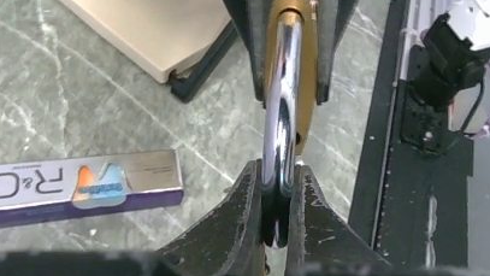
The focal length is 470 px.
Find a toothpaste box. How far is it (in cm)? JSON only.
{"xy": [24, 193], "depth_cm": 43.2}
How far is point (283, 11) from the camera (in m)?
0.144
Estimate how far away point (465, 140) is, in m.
0.682
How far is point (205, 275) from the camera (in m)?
0.067
